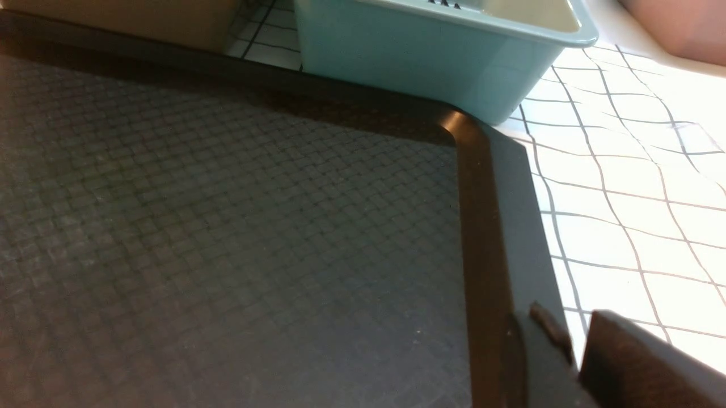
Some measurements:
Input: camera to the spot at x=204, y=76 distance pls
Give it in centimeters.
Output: ~37.6 cm.
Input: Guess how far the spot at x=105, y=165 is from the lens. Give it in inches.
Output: ~11.6 in.
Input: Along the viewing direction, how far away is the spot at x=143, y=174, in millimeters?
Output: ~293 mm.
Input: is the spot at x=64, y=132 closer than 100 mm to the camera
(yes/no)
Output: No.
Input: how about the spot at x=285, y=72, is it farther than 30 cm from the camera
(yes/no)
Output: Yes.
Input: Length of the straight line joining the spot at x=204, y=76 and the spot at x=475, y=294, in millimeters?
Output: ~251 mm.
